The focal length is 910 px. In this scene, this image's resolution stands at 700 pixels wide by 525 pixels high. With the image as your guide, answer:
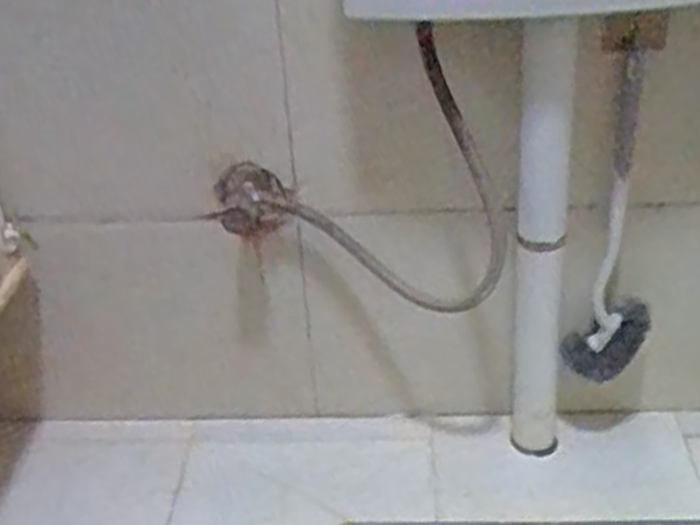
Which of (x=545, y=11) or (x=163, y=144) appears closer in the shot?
(x=545, y=11)

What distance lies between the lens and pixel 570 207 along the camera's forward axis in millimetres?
951

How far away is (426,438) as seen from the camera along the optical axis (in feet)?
3.635

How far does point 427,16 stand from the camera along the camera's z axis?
0.791 metres

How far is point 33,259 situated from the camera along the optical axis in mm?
1018

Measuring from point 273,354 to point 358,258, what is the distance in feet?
0.654

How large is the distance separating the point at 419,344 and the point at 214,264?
26.2 centimetres

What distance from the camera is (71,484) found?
3.572ft

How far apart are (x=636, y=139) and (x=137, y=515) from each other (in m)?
0.687

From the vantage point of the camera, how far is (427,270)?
1032mm

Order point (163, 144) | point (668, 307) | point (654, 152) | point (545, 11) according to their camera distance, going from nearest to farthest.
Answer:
point (545, 11) → point (654, 152) → point (668, 307) → point (163, 144)

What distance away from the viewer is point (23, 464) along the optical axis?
1136 mm

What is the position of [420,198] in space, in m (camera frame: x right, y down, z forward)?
(0.076, -0.070, 0.986)

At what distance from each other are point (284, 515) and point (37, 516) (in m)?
0.296

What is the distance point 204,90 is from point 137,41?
95 millimetres

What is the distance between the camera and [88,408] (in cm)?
117.2

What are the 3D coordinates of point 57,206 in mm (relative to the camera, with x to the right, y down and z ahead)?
(-321, -62, 999)

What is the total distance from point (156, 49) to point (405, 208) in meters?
0.314

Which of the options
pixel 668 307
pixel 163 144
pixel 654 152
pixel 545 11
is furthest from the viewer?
pixel 163 144

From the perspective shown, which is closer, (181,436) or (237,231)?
(237,231)

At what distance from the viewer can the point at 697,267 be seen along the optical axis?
1017 millimetres

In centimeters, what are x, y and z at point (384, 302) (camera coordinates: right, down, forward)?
(4.0, 4.7, 106.7)

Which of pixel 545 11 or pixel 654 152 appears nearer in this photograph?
pixel 545 11
